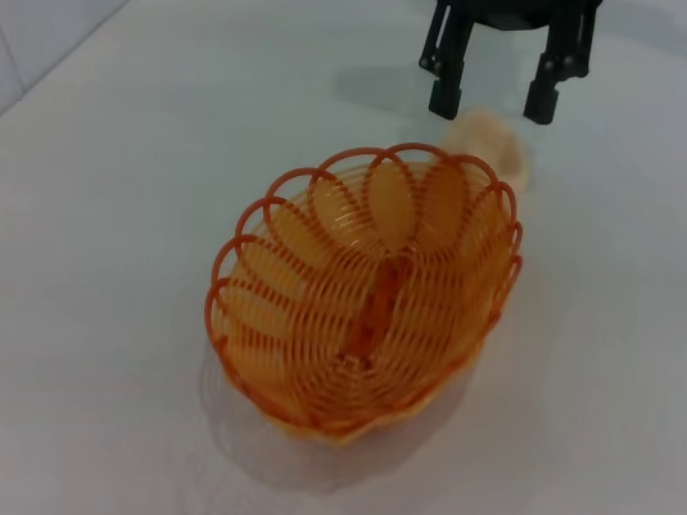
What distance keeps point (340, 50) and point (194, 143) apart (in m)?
0.152

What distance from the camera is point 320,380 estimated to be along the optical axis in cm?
35.1

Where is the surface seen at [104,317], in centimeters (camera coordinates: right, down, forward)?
(-12.3, 3.1, 40.4)

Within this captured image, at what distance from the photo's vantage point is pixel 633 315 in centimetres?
37.8

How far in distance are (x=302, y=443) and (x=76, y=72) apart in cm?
40.3

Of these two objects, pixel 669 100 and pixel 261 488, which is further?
pixel 669 100

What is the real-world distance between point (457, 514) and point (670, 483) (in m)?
0.085

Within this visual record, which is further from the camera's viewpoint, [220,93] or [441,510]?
[220,93]

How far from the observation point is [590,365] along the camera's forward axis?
357 millimetres

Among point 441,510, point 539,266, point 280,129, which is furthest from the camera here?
point 280,129

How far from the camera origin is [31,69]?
1.941ft

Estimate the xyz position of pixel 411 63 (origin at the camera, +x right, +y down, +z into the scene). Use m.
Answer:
(0.050, -0.144, 0.578)

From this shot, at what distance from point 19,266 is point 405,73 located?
0.965 ft

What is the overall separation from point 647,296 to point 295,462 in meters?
0.190

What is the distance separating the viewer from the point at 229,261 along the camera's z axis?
0.418 m

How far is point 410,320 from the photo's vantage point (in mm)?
374

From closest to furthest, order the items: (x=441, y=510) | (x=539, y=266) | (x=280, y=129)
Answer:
1. (x=441, y=510)
2. (x=539, y=266)
3. (x=280, y=129)

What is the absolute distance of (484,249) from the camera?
15.24 inches

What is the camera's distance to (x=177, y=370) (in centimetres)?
37.3

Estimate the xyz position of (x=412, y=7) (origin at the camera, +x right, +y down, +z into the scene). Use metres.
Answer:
(0.058, -0.208, 0.651)

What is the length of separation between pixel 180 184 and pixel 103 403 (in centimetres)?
16.9

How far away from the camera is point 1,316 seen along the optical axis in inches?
16.19
